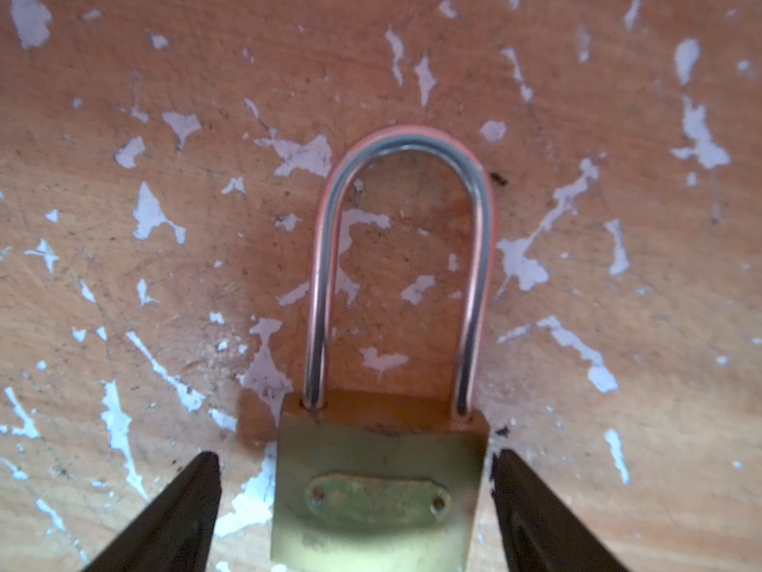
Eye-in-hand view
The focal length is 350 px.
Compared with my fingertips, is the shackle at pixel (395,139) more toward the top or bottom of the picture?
top

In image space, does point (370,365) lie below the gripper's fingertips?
no

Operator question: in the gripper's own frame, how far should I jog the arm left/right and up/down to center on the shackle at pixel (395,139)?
12 mm to the right; 74 mm up

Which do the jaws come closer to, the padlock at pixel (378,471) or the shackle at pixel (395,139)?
padlock

